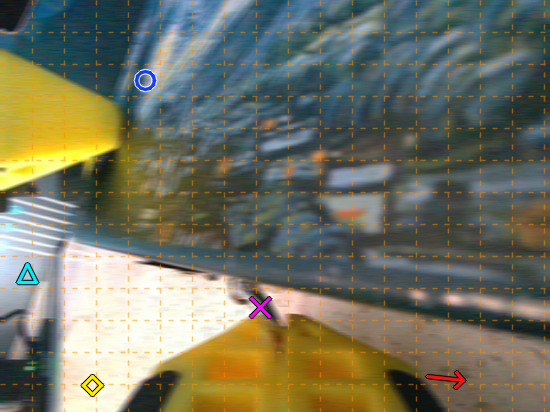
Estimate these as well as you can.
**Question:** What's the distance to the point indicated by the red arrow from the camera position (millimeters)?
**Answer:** 82 mm, roughly.

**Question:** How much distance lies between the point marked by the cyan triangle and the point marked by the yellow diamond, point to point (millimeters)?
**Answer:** roughly 509 mm

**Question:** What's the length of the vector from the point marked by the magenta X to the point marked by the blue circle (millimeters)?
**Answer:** Around 83 mm.

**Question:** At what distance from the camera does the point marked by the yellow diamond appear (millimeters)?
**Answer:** I'd estimate 279 mm.

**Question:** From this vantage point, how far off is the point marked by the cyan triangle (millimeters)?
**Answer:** 658 mm from the camera.

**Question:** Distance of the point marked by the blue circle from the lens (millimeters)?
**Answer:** Estimated at 111 mm.

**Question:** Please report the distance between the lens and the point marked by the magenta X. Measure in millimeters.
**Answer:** 91 mm or so.

